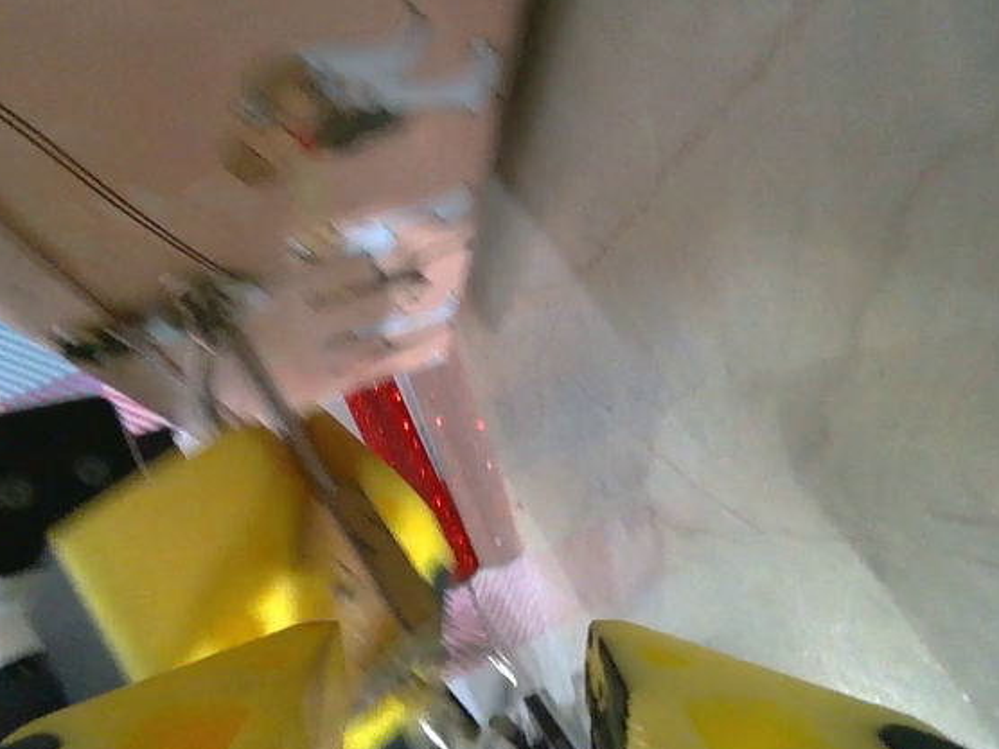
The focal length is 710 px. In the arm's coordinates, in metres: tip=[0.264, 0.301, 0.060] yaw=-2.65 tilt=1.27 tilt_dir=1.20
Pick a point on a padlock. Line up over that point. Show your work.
Padlock: pixel (362, 559)
Going straight down, the gripper lands at: (777, 516)
Gap right in the picture ≈ -0.022 m
Gap up in the picture ≈ -0.018 m
Picture right, in the arm's axes = (cos(yaw), sin(yaw)) = (cos(-2.65), sin(-2.65)) = (-0.882, -0.472)
Picture up, in the arm's axes = (-sin(yaw), cos(yaw)) = (0.472, -0.882)
Move = gap right · picture right + gap up · picture up = -0.022 · (-0.882, -0.472) + (-0.018) · (0.472, -0.882) = (0.011, 0.026) m
Goal = tip + move = (0.264, 0.301) + (0.011, 0.026) = (0.275, 0.327) m
Length of the move = √(0.011² + 0.026²) = 0.028 m
Lined up before moving (within 0.02 m)? 0.028 ≥ 0.02, so no
